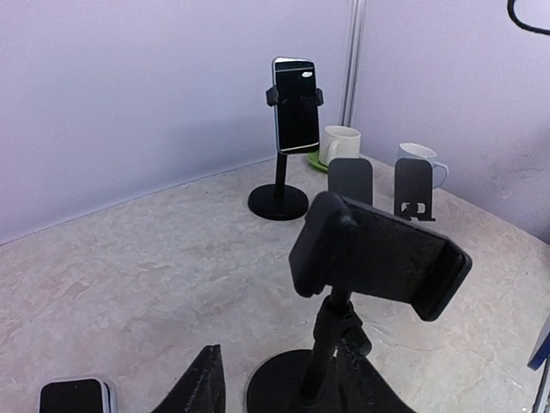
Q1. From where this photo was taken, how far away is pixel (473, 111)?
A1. approx. 24.7 in

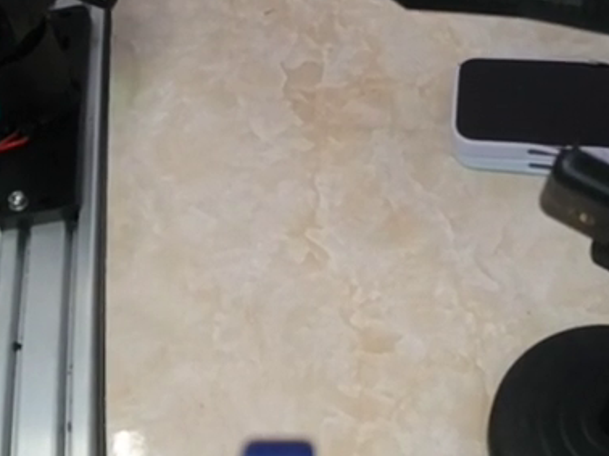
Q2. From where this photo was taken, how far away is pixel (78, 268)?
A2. approx. 18.1 in

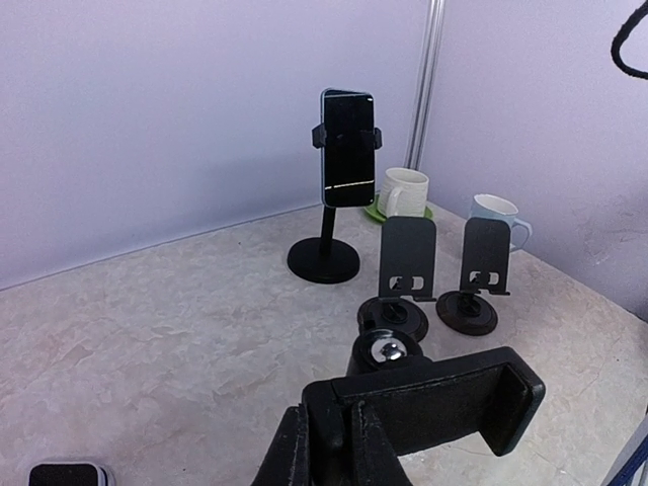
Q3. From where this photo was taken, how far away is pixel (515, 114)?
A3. approx. 26.7 in

